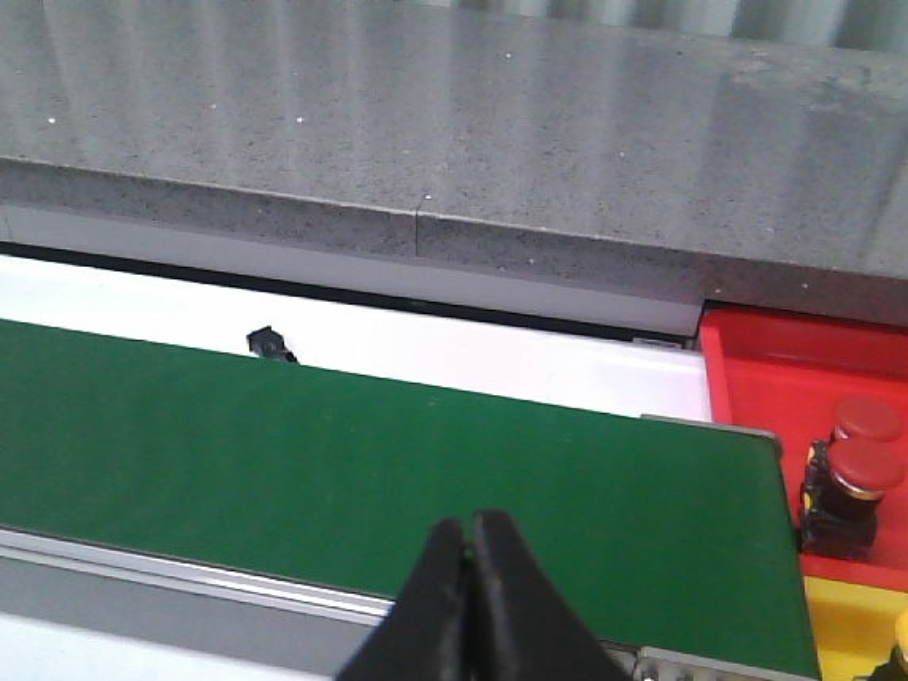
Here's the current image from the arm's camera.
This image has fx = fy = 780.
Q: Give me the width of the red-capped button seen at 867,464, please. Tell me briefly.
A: That'd be about 3.7 cm.
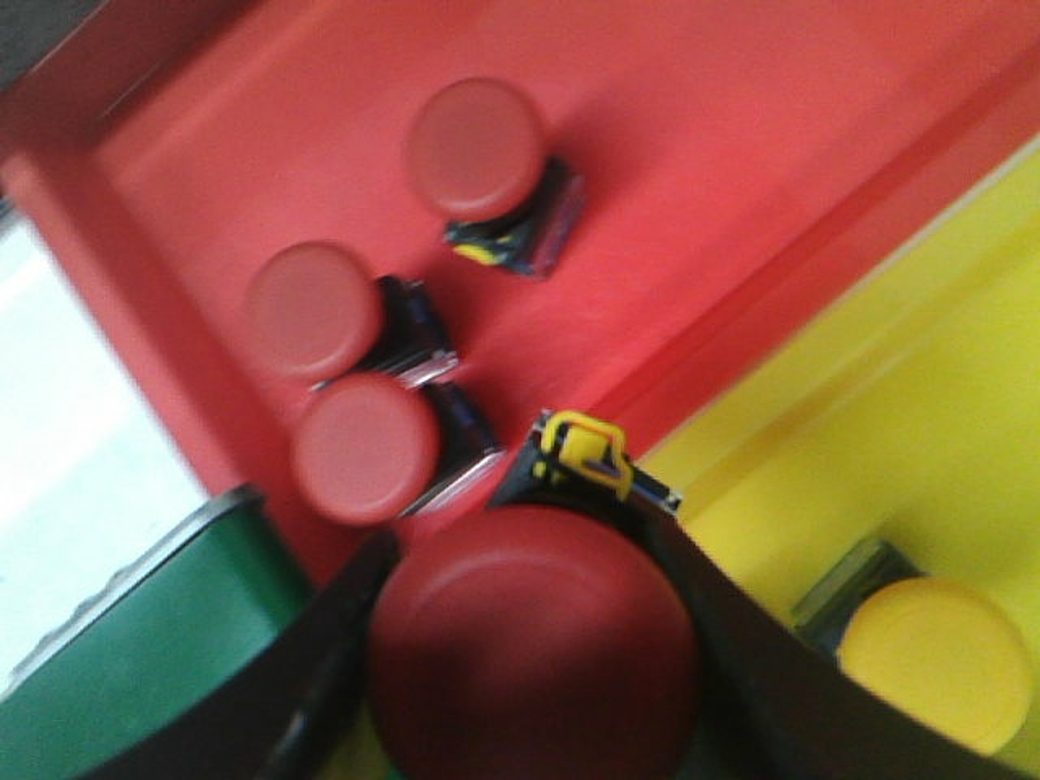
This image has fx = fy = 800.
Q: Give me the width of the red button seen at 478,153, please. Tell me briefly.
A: That'd be about 3.7 cm.
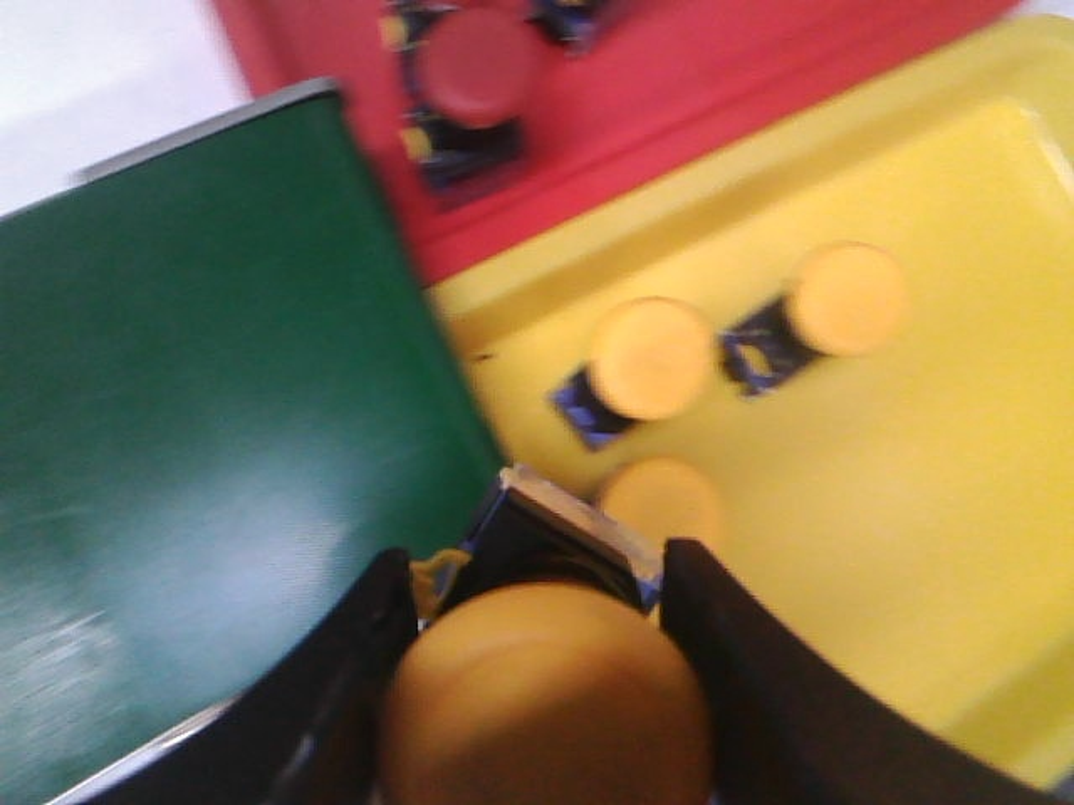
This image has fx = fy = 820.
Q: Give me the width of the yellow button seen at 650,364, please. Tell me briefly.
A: That'd be about 3.8 cm.
